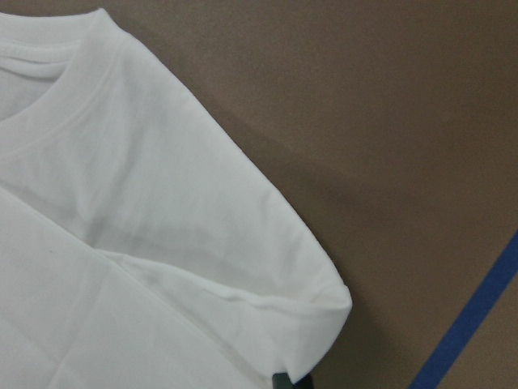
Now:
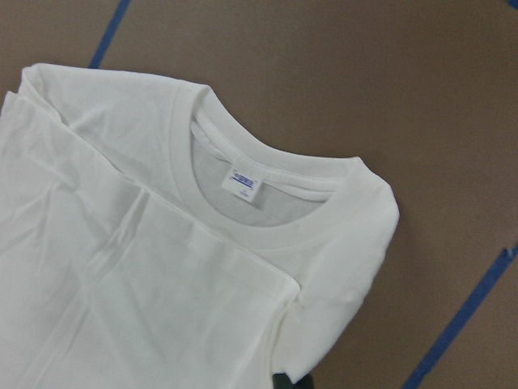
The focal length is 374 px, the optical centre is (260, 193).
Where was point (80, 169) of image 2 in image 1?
out of view
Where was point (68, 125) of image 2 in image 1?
out of view
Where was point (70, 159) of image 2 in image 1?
out of view
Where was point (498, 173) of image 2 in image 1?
out of view
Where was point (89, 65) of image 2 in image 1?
out of view
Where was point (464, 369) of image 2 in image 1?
out of view
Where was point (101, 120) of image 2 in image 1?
out of view
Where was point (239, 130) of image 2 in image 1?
out of view
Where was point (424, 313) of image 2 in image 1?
[421, 291]
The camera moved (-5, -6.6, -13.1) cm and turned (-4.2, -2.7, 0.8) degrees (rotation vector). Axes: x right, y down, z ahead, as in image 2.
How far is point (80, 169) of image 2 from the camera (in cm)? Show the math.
Same point in image 1: out of view, so can't triangulate
Depth by eye ≈ 36.6 cm
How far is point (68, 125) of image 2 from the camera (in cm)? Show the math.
Same point in image 1: out of view, so can't triangulate
Depth by eye ≈ 36.4 cm
